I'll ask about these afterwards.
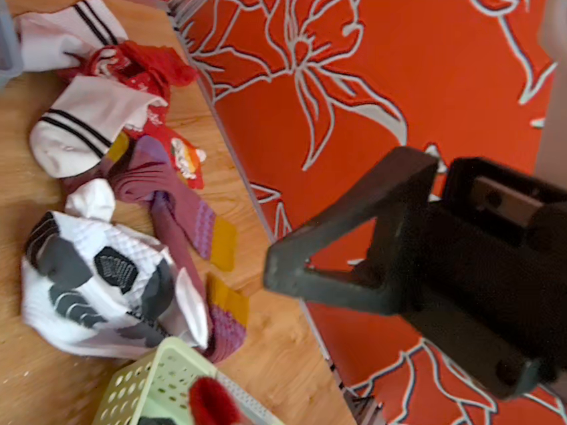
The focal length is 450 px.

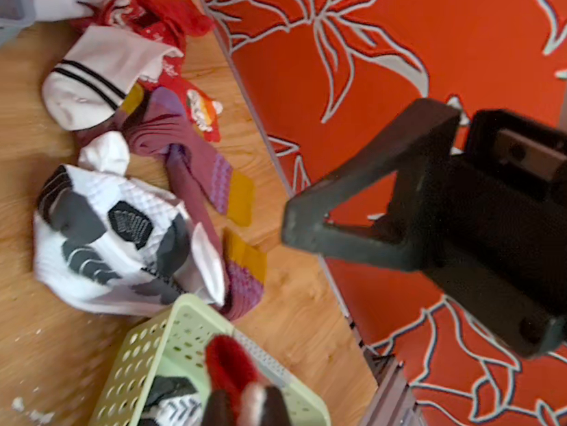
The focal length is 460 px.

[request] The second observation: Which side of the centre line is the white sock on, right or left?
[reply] Left.
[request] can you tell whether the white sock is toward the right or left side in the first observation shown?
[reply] Left.
